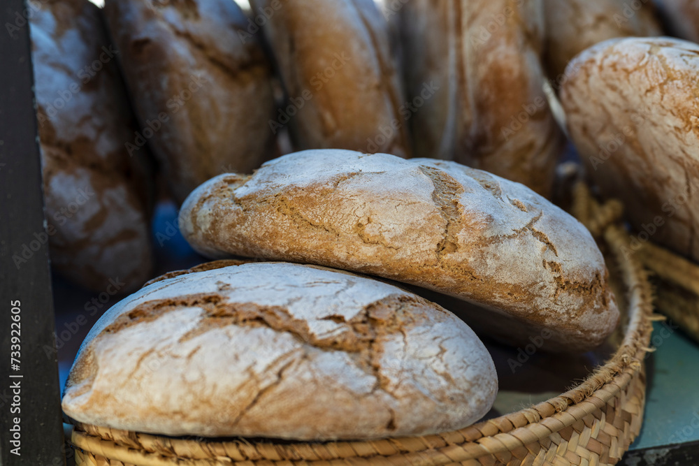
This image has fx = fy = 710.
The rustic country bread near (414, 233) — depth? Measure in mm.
467 mm
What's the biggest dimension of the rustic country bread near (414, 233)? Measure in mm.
290 mm
